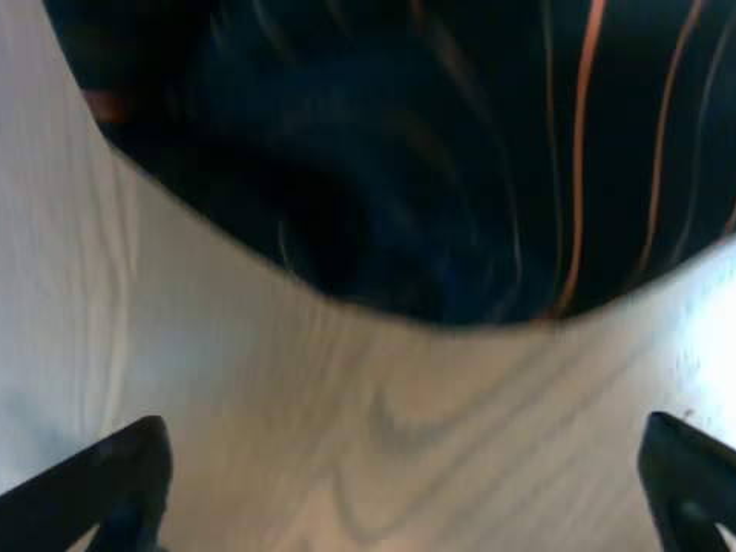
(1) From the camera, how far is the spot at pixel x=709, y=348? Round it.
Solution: 17 centimetres
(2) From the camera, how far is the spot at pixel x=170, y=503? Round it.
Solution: 44 centimetres
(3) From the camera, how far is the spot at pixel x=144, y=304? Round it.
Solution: 34 centimetres
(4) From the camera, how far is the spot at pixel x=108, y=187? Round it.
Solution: 32 centimetres
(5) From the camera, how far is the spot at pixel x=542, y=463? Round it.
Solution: 22 centimetres
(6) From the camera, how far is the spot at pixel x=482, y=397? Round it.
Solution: 23 centimetres
